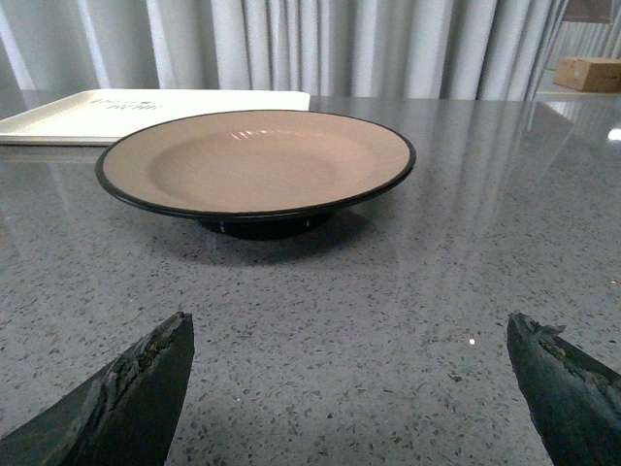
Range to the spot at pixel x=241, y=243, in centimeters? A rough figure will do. 27
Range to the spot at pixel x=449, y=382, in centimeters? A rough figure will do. 17
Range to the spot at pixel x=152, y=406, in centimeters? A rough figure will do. 8
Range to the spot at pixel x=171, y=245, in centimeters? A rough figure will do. 26
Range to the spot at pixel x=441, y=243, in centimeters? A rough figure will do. 27
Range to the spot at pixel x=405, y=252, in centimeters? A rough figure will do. 25
